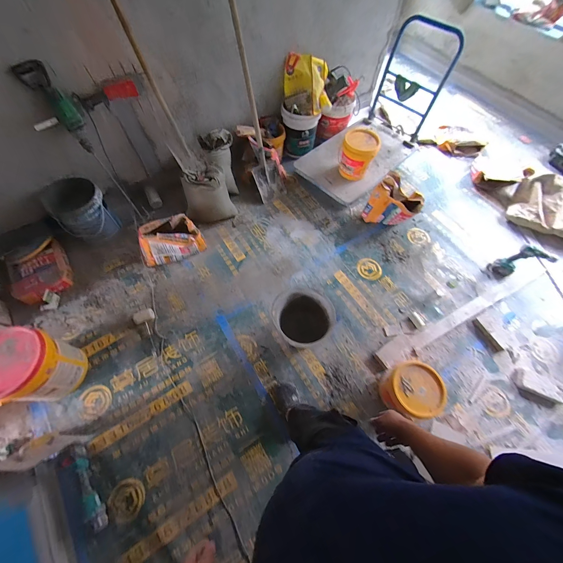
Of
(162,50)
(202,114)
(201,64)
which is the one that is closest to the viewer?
(162,50)

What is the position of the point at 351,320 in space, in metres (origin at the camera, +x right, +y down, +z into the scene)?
(0.428, 0.239, 1.572)

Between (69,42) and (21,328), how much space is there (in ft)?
4.454

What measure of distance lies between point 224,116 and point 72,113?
33.68 inches

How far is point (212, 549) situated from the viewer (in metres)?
0.549

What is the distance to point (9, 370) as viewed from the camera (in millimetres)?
1091

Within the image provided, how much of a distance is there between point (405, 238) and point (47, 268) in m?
2.405

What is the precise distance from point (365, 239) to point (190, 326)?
4.334 ft

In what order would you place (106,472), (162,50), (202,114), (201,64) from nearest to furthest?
(106,472), (162,50), (201,64), (202,114)

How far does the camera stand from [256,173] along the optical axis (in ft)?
6.304

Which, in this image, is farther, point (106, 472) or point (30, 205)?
point (30, 205)

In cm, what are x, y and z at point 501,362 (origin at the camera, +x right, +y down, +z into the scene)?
(128.1, 47.3, 148.8)

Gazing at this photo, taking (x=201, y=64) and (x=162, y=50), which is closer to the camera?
(x=162, y=50)

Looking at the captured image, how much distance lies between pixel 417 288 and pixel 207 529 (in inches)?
66.99

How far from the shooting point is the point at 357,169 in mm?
1745

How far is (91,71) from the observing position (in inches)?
51.64

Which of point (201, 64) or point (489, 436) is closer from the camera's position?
point (489, 436)

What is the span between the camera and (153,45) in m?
1.309

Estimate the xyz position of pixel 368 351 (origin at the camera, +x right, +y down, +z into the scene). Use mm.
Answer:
(508, 405, 1489)

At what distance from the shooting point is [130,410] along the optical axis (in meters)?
1.317

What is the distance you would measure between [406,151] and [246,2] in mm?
1414

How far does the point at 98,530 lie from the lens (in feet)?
3.481

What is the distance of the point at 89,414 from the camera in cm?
130.3
